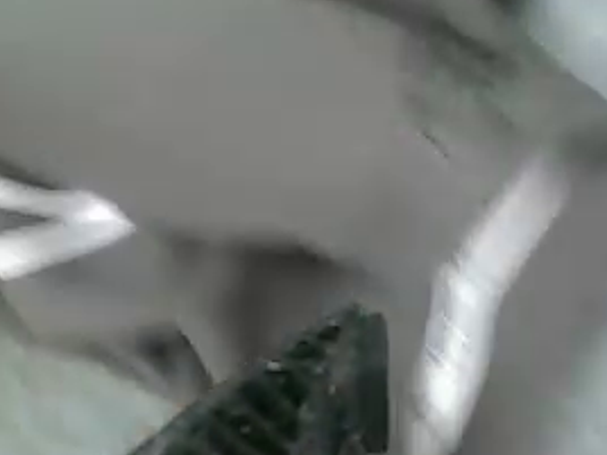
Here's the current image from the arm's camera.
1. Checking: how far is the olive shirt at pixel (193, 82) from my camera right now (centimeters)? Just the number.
20.9
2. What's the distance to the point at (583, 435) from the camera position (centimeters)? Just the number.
22.8
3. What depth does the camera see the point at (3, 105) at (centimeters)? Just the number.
21.4
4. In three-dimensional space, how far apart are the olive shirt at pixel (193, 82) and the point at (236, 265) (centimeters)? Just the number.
4.1
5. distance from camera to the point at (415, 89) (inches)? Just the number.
8.0
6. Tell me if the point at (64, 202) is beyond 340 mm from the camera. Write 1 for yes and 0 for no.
0
